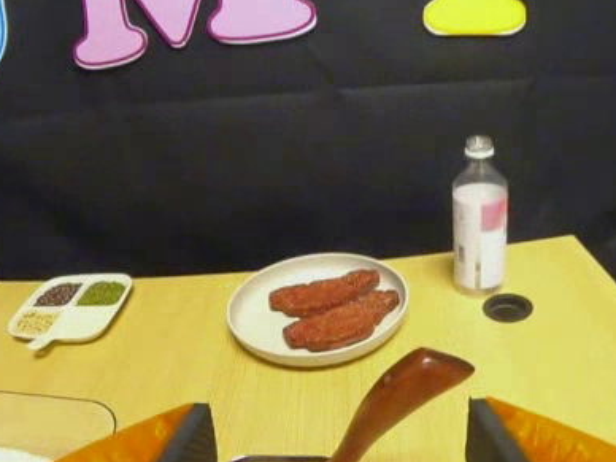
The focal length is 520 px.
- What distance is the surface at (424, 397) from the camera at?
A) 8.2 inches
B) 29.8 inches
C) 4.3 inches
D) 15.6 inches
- A
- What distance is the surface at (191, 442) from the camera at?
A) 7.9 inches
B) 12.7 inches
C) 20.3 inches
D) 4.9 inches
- D
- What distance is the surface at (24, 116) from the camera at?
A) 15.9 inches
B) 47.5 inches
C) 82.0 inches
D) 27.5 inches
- D
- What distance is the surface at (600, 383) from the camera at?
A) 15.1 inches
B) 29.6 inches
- A
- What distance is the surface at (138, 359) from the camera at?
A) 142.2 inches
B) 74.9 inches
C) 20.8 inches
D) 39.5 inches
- C
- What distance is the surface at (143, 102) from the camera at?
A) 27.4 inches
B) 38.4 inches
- A
